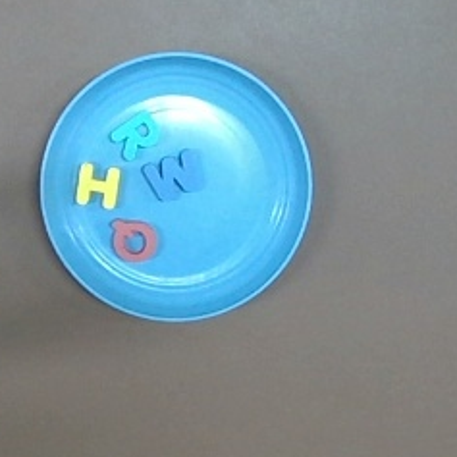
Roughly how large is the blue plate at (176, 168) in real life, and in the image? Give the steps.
True span ≈ 19.6 cm
Opposite edges: (41, 187), (311, 187)
Apparent span = 311 - 41 = 270 px
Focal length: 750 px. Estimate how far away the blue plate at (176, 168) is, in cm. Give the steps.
Distance = focal length * true span / apparent span = 750 * 19.6 / 270 = 54.4 cm
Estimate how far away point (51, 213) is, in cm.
54.8
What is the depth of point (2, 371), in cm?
59.7
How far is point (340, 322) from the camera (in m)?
0.591
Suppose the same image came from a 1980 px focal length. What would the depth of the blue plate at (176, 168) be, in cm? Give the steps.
Distance = focal length * true span / apparent span = 1980 * 19.6 / 270 = 143.7 cm
